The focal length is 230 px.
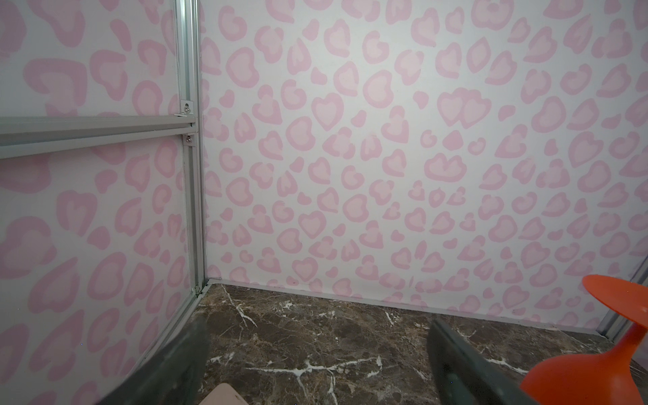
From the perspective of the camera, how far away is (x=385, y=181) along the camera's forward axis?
563mm

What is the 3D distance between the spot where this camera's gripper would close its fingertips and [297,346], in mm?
460

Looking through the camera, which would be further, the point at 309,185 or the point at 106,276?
the point at 309,185

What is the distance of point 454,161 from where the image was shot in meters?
0.546

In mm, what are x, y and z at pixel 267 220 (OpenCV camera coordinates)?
(-127, 44, 600)

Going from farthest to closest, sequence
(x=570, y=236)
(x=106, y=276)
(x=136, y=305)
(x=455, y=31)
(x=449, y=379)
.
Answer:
(x=570, y=236), (x=455, y=31), (x=136, y=305), (x=106, y=276), (x=449, y=379)

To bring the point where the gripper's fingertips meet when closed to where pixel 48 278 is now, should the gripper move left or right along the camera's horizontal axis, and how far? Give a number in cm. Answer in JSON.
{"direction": "left", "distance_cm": 33.3}

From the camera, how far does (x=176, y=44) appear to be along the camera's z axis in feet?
1.466

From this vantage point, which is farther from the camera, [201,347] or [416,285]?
[416,285]

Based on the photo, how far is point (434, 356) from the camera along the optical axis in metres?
0.089

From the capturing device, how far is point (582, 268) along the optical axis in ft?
2.026

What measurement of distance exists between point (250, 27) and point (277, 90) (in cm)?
12.2

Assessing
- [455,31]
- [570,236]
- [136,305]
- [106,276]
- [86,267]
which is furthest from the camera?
[570,236]

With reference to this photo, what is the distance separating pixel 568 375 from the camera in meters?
0.210

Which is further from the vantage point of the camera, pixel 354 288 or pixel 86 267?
pixel 354 288

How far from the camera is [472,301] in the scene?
26.08 inches

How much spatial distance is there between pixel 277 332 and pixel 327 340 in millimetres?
112

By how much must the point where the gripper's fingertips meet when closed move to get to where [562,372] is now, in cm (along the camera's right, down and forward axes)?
(23.5, 9.9, 12.0)

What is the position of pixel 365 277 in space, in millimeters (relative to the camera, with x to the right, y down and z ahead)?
(142, 200, 647)

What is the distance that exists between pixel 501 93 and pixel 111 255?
2.674 feet

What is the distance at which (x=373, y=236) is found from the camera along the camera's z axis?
23.96 inches

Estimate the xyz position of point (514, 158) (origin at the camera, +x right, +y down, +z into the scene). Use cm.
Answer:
(47.6, -9.8, 54.0)

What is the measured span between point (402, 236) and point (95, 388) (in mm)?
666

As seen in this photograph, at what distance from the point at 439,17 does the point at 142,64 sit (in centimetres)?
56.5

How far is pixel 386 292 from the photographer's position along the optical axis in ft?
2.167

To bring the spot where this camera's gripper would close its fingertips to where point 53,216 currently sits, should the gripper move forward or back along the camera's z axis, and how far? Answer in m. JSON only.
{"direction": "forward", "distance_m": 0.186}

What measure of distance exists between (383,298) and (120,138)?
0.683 meters
